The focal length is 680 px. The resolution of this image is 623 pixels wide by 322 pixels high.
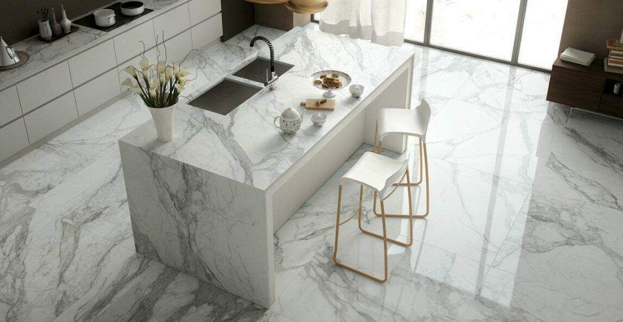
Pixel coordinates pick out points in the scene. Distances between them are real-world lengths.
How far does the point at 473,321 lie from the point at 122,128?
3385 mm

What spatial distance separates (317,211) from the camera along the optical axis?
4.88 m

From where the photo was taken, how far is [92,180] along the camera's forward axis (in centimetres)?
516

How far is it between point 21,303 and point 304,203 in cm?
198

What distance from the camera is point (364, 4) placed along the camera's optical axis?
282 inches

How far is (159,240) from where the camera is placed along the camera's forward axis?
425 centimetres

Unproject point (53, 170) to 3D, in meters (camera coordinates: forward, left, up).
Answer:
(5.26, 1.99, -0.08)

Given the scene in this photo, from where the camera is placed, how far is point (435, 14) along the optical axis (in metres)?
7.17

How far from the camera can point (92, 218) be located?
15.7 feet

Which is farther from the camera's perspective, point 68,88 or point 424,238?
point 68,88

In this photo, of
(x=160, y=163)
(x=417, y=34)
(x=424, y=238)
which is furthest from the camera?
(x=417, y=34)

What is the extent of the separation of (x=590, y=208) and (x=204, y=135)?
112 inches

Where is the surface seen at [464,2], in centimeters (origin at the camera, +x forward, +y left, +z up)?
(696, -157, 162)

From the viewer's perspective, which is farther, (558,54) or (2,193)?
(558,54)

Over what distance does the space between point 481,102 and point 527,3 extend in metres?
1.15

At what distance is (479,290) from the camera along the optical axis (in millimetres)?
4195

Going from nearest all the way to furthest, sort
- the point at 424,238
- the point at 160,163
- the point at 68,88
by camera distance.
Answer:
the point at 160,163 → the point at 424,238 → the point at 68,88

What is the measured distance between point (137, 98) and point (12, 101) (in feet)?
4.35

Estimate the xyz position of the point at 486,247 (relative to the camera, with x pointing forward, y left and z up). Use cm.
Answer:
(455, -117, -58)

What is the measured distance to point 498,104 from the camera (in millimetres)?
6228

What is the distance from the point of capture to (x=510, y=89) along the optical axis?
6.49m

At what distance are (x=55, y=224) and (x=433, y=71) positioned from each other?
392cm

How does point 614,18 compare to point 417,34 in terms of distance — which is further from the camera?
point 417,34
